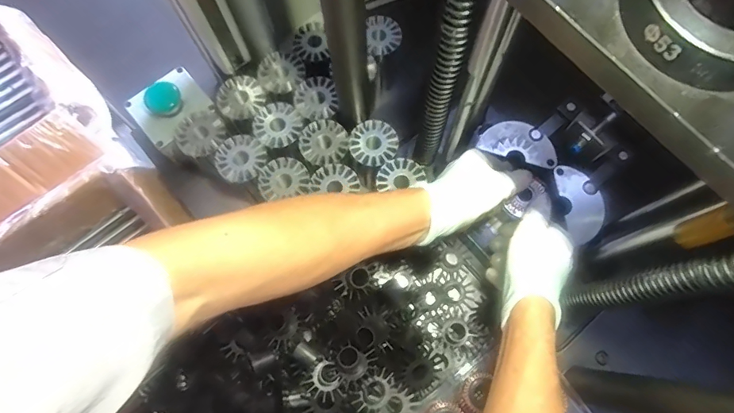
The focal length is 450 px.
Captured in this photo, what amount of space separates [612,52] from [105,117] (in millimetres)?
668

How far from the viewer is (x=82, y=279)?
0.830 feet

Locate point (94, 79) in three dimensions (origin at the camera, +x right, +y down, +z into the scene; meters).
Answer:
(-0.846, -0.396, 1.478)

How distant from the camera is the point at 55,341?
0.764ft

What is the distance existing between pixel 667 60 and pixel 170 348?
20.87 inches

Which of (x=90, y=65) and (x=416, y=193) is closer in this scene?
(x=416, y=193)

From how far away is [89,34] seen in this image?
1.399m

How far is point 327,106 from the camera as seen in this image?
0.503 m

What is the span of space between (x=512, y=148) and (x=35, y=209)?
21.54 inches

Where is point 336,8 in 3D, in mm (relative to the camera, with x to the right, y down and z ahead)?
(-22, -148, 342)

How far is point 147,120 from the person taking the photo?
1.720ft

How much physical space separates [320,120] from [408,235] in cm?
18.2

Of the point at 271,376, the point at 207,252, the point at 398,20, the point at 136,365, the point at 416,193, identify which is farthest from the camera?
the point at 398,20

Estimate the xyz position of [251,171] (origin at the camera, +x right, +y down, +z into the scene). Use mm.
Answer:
(-119, -37, 485)

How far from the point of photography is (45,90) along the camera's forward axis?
596 millimetres

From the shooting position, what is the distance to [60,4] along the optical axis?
140.2 cm

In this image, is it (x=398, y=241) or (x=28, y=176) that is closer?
(x=398, y=241)

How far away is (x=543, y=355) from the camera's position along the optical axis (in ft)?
1.121

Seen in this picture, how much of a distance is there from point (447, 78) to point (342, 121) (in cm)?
16.9

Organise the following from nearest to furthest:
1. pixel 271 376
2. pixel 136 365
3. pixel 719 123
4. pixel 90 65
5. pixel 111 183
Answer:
pixel 719 123 < pixel 136 365 < pixel 271 376 < pixel 111 183 < pixel 90 65

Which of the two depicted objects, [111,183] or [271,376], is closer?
[271,376]

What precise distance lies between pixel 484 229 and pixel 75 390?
40.0cm

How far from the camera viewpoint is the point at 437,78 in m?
0.360
